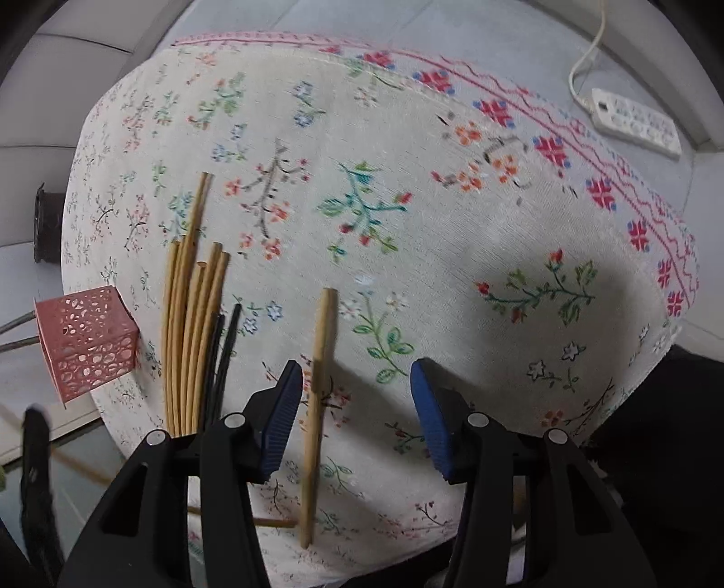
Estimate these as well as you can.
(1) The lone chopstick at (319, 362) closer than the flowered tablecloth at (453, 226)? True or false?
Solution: false
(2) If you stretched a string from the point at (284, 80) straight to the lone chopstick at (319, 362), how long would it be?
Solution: 14.6 centimeters
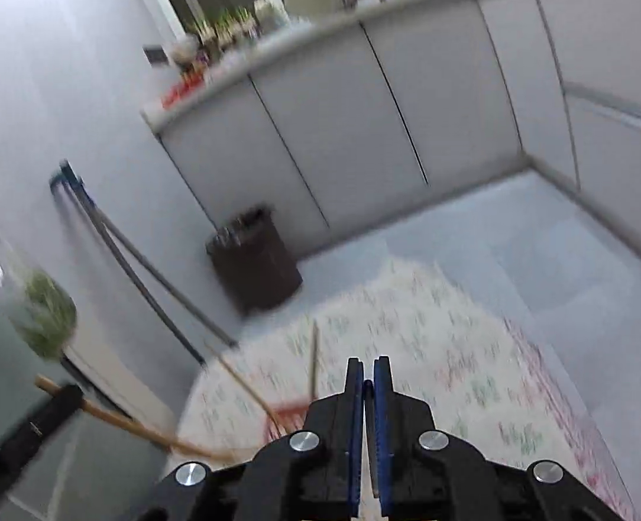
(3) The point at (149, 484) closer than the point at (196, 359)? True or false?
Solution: true
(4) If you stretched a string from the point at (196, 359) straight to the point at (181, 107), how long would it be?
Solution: 83.1 centimeters
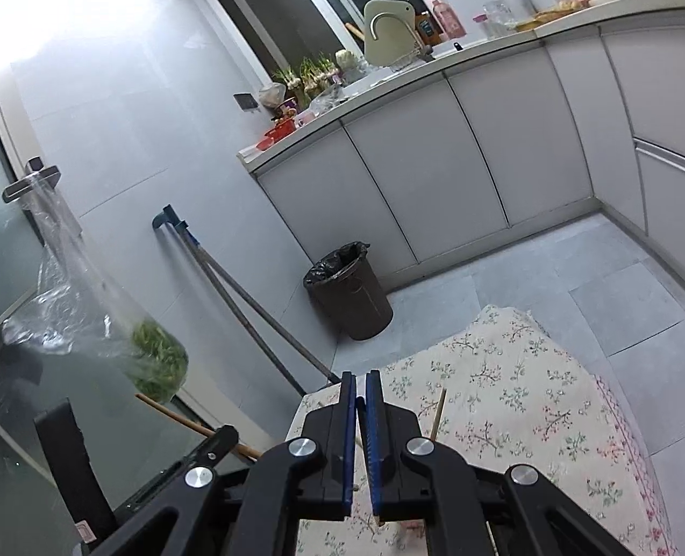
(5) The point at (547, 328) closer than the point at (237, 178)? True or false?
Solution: true
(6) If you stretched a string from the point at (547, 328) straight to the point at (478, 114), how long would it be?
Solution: 74.0 centimeters
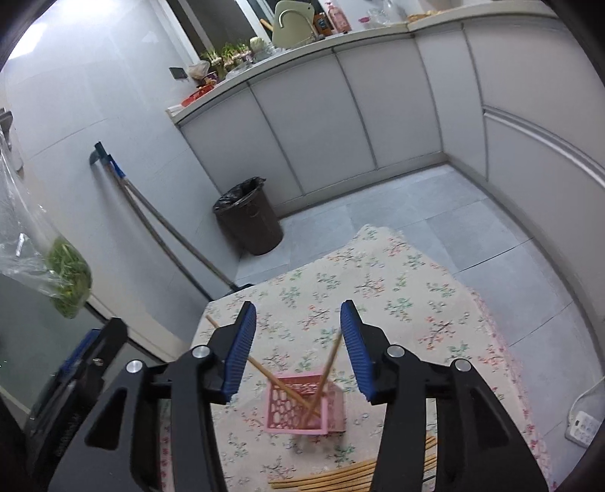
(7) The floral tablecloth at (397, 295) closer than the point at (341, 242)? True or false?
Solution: true
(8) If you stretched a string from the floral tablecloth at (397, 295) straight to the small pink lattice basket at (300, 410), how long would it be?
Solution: 24.2 centimeters
